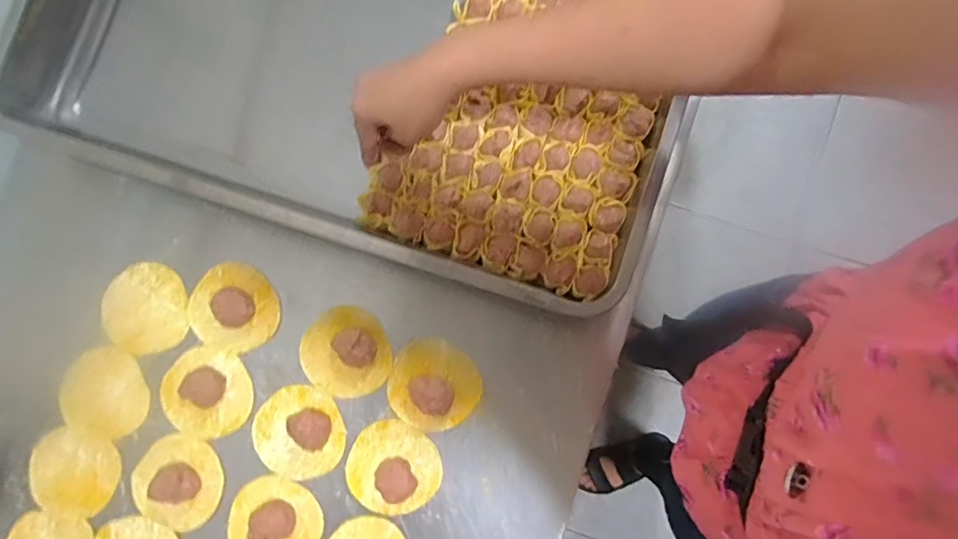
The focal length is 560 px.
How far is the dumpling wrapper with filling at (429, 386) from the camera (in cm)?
50.1
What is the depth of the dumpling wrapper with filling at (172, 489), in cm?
50.2
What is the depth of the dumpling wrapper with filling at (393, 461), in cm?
49.6
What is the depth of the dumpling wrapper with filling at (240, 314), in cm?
51.4
